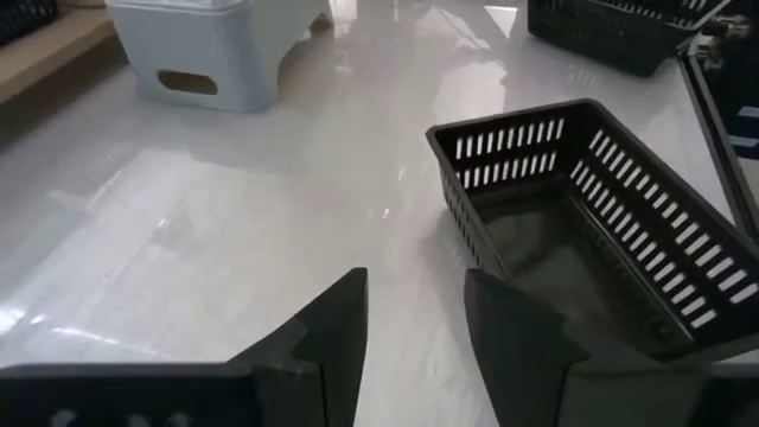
required lateral move for the white-grey basket seen at (219, 48): Left
remaining stroke from the jaw tips to the white-grey basket seen at (219, 48): 207 millimeters
Vertical direction from the gripper axis to the white-grey basket seen at (219, 48) in wrist view: Up
